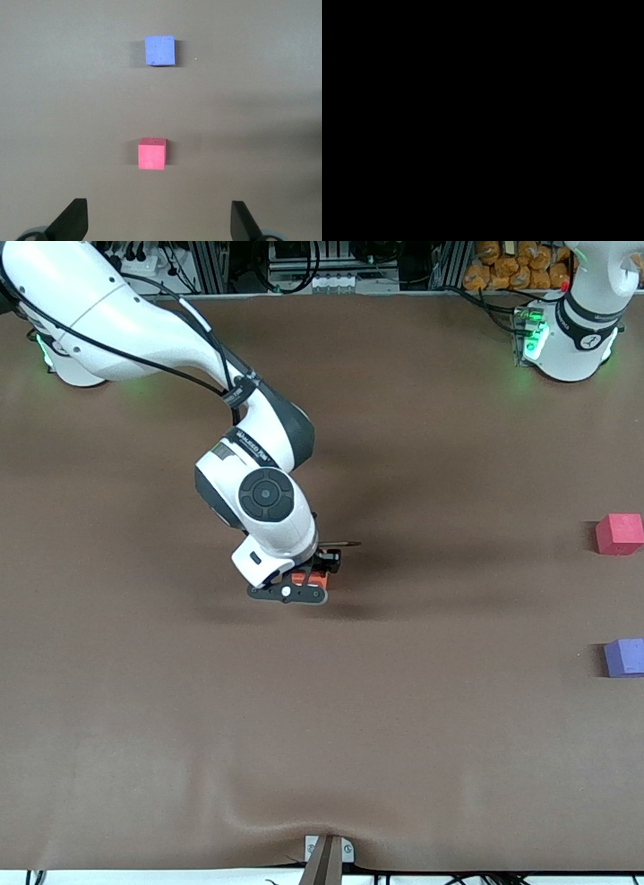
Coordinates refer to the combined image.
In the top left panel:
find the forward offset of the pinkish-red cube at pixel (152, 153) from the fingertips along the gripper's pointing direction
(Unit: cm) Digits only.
39.3

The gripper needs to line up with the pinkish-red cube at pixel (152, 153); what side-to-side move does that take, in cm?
left by 4.2

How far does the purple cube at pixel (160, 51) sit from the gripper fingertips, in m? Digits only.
0.411

